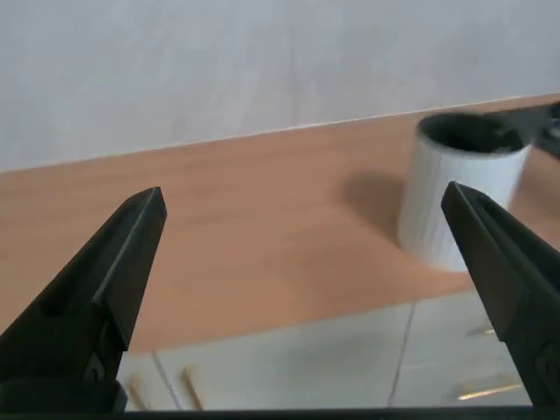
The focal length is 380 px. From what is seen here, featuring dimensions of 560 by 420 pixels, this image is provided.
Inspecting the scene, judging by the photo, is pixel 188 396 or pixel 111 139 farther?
pixel 111 139

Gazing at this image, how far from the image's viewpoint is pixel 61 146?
947 mm

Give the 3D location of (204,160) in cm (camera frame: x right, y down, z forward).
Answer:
(-18.3, -12.1, 91.7)

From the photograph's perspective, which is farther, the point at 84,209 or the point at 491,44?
the point at 491,44

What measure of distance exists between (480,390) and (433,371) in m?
0.24

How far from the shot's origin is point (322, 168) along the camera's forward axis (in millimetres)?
849

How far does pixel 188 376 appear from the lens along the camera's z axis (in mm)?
580

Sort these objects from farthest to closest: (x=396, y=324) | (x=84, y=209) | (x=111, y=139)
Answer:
(x=111, y=139)
(x=84, y=209)
(x=396, y=324)

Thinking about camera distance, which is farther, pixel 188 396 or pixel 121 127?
pixel 121 127

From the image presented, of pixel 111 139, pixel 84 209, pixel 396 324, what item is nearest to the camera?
pixel 396 324

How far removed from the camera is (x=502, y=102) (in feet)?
3.60

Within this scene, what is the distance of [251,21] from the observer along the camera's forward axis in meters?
0.85

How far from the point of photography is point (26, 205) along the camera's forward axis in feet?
2.63

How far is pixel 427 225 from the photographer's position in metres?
0.56

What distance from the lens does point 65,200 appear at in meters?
0.81

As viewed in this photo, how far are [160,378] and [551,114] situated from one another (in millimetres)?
1118

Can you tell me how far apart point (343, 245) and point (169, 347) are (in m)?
0.32

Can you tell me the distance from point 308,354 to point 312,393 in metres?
0.16

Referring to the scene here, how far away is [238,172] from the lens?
33.91 inches

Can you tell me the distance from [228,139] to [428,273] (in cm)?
62.7

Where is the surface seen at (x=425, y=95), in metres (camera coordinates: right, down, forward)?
(0.403, -0.320, 1.047)

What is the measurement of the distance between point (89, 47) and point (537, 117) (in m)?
1.13

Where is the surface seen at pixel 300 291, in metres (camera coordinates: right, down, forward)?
(0.031, 0.122, 0.568)
